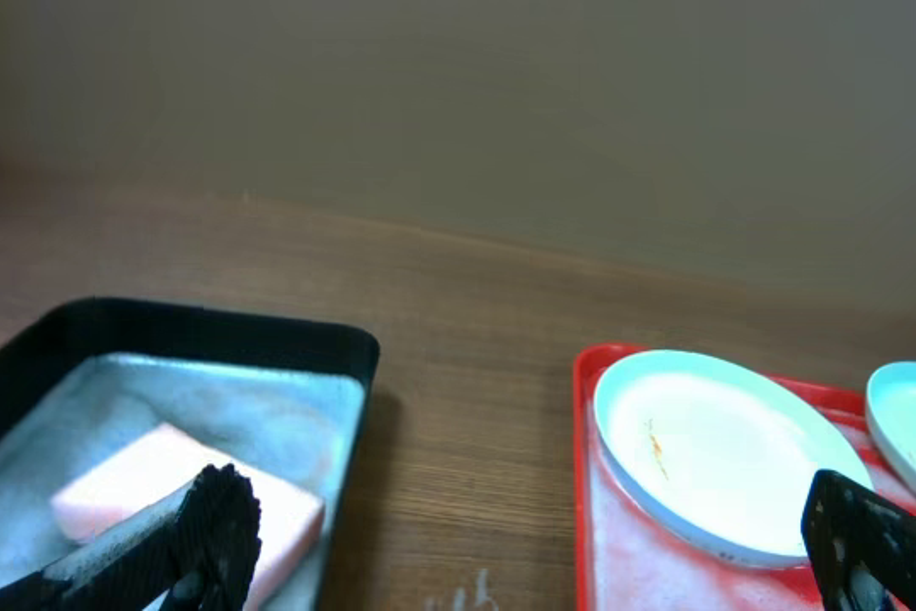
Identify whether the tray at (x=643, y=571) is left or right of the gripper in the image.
right
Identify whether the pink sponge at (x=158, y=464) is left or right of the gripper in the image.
left
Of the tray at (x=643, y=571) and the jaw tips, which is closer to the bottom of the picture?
the tray at (x=643, y=571)
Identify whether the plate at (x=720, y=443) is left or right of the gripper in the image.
right
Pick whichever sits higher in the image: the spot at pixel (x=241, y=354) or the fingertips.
the spot at pixel (x=241, y=354)
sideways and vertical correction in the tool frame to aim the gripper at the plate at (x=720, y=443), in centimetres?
right 13.3; down 18.4
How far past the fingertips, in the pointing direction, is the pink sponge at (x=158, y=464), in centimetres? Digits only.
11.6
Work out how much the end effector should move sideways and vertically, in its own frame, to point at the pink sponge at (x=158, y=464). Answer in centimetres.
left 16.5; down 9.8
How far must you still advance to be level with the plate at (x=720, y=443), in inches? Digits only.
9.2
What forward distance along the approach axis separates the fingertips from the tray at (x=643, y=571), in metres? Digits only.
0.126
